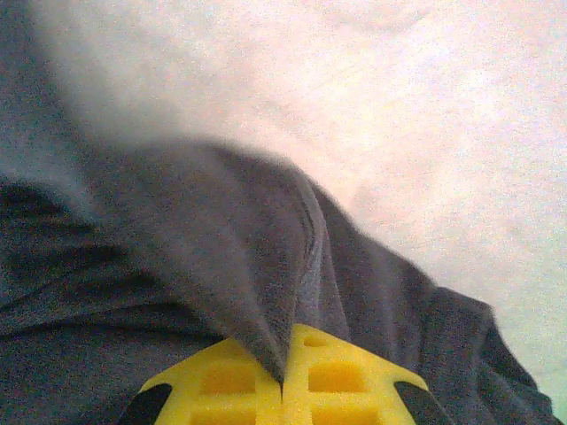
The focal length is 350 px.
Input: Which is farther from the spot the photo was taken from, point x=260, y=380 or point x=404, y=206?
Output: Point x=404, y=206, it's more distant.
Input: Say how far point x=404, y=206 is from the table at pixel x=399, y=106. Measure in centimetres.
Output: Around 6.0 cm.
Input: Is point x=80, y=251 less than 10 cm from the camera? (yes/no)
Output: No
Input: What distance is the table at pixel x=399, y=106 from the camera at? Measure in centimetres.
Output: It's roughly 19.7 cm from the lens.
